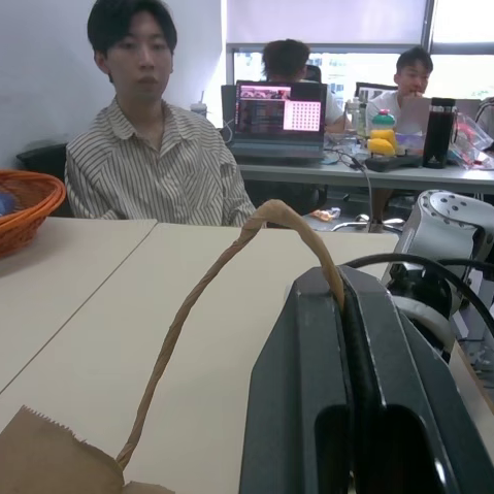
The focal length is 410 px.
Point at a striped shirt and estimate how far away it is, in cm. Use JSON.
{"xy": [186, 183], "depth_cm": 101.4}
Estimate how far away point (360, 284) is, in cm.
8.2
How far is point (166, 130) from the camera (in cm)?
98.3
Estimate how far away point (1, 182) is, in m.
0.746
